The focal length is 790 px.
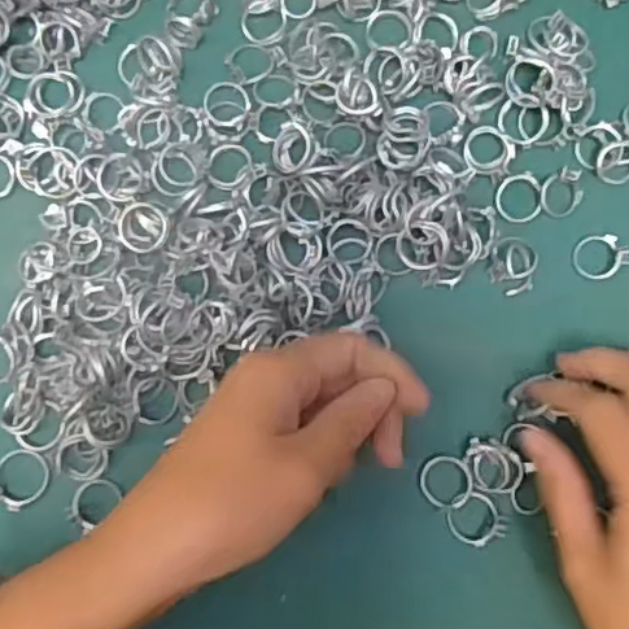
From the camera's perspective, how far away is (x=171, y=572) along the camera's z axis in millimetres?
249

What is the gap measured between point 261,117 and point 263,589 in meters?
0.206

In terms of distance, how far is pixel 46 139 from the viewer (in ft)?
1.156

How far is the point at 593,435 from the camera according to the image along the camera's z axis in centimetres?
29.1

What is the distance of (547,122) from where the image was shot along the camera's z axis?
35.3 centimetres

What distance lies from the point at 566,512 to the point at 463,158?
0.515 ft

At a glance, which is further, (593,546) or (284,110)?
(284,110)

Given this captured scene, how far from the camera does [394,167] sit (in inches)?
13.78

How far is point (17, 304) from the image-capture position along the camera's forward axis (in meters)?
0.345

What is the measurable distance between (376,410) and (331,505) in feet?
0.222

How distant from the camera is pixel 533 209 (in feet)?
1.165

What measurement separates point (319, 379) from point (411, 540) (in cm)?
9.8

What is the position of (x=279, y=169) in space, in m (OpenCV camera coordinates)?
(-0.016, -0.066, 0.353)

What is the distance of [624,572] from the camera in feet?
0.889

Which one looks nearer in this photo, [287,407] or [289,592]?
[287,407]

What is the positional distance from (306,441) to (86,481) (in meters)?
0.118

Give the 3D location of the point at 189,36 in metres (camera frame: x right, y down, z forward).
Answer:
(-0.058, -0.129, 0.357)

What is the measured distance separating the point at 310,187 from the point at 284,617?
0.183 meters

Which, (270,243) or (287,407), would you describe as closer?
(287,407)

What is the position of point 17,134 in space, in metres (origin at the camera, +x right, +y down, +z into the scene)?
(-0.136, -0.083, 0.354)

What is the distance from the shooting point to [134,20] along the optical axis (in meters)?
0.364
